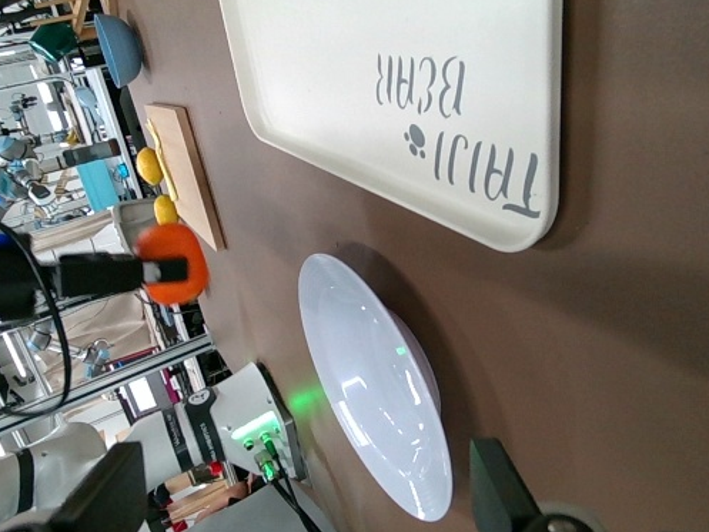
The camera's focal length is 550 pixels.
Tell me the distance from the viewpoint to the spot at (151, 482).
35.3 in
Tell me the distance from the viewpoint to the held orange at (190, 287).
23.2 in
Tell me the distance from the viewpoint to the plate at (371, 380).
19.1 in
